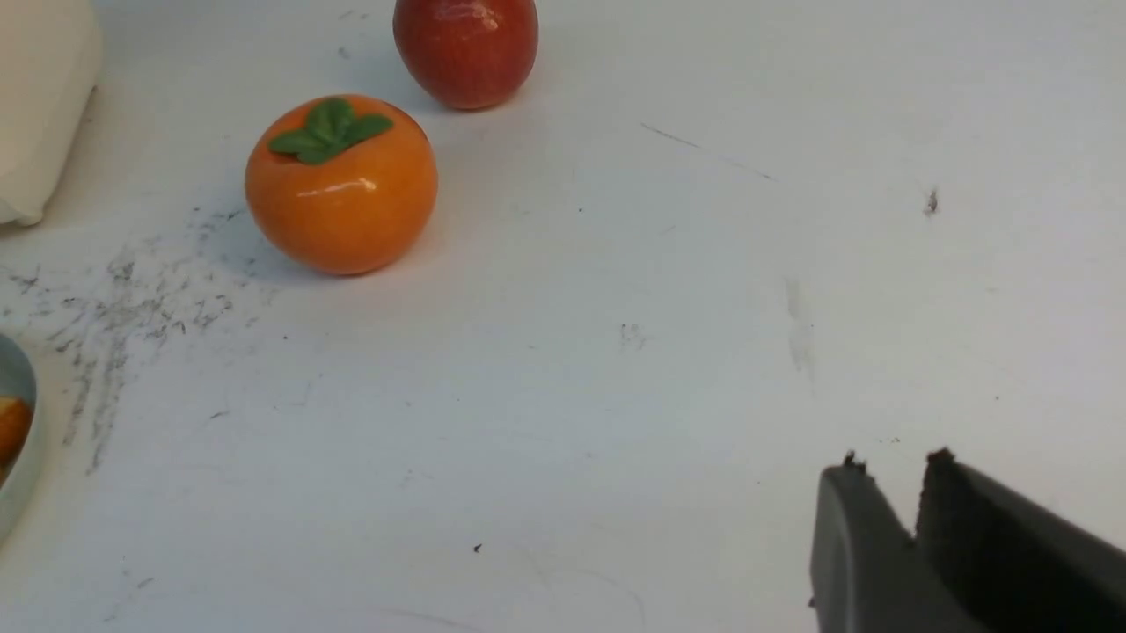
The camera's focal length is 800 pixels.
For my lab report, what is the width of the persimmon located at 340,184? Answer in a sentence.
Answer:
Edge to edge, the persimmon located at 340,184 spans 80 millimeters.
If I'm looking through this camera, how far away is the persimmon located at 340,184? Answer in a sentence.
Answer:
The camera depth at the persimmon located at 340,184 is 329 millimeters.
